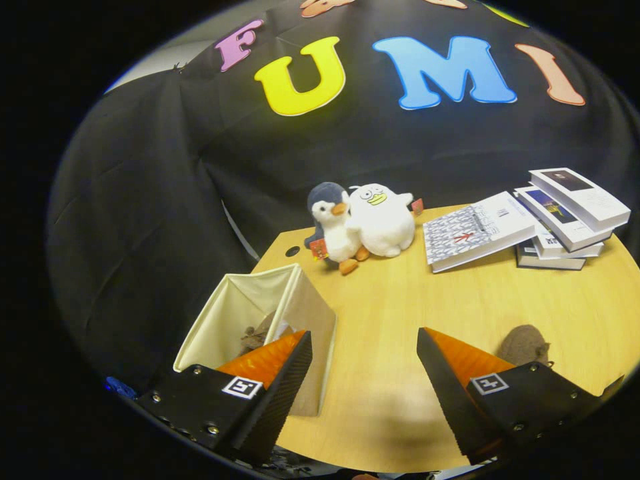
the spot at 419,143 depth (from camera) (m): 0.502
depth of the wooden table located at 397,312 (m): 0.370
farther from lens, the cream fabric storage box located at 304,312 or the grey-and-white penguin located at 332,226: grey-and-white penguin
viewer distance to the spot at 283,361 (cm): 10.3
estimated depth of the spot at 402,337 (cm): 32.1
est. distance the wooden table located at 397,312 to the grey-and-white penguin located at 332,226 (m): 0.258
